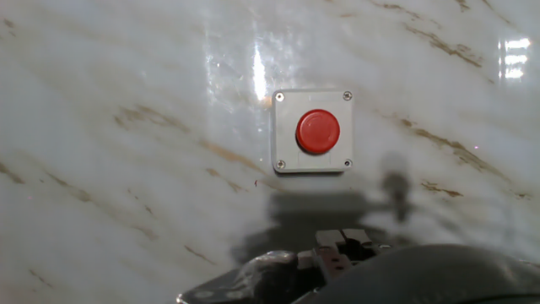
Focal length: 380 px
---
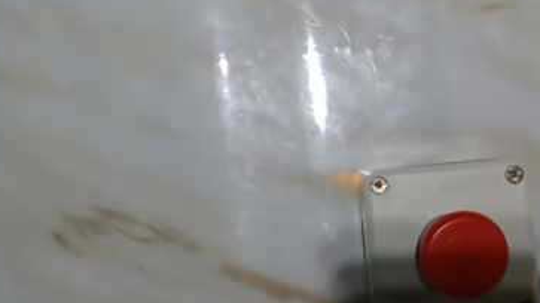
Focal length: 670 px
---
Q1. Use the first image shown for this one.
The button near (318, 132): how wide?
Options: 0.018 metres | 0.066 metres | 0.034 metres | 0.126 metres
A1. 0.034 metres

